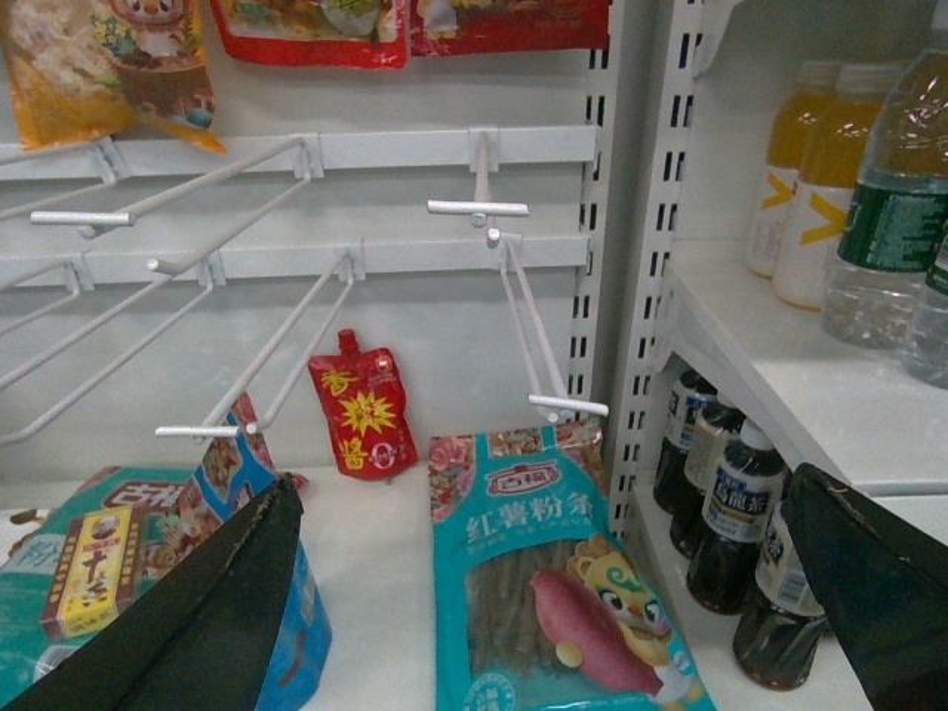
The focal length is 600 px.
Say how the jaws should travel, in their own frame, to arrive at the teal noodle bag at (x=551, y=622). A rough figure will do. Go 2 in to the right, 13 in down and 9 in forward.
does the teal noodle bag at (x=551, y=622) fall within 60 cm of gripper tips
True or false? true
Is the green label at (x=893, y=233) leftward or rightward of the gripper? I'd say right.
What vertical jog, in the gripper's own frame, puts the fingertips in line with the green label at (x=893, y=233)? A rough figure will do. The up/down move of the end effector in its own frame that lines it up with the green label at (x=893, y=233) is 2 in down.
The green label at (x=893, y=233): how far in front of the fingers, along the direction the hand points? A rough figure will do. That'd be 12 in.
